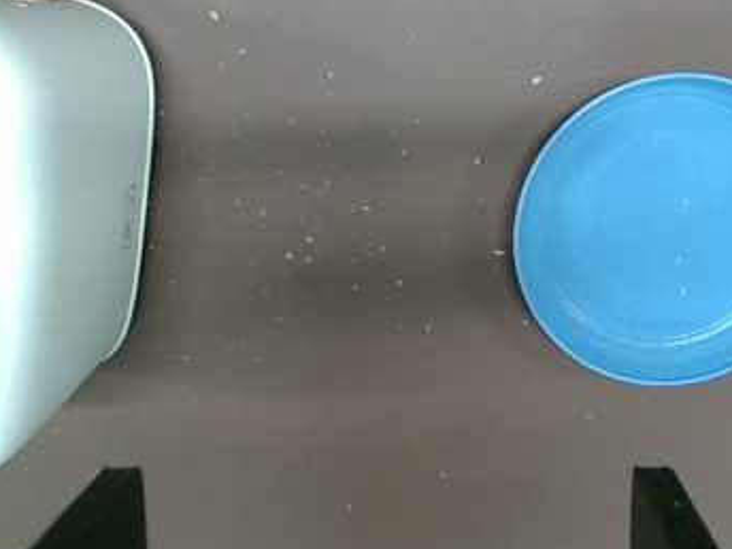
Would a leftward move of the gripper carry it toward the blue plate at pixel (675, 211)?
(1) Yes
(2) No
2
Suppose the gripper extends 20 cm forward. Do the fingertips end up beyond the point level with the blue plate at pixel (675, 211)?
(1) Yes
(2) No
2
